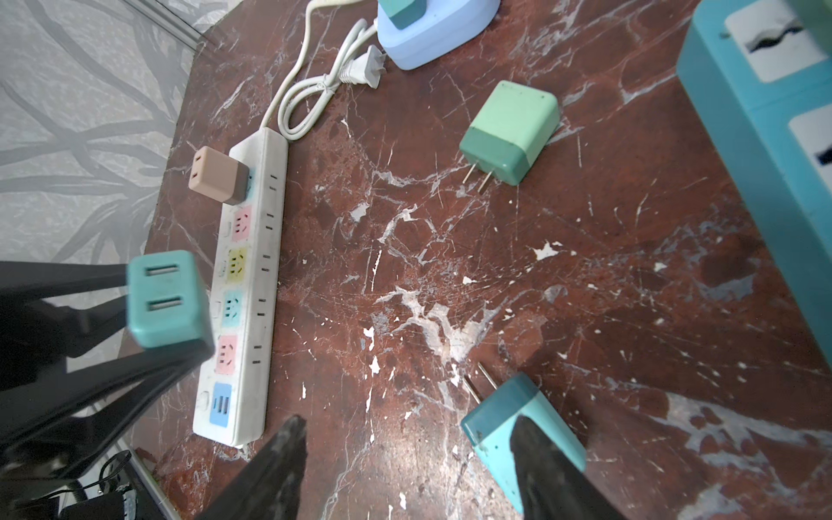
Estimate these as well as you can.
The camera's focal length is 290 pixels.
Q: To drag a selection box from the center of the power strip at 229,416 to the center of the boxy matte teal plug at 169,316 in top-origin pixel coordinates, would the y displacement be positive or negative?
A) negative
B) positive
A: A)
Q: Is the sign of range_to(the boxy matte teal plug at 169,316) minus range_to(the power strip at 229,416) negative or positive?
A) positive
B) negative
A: B)
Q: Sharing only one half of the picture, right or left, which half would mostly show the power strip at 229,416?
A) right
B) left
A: B)
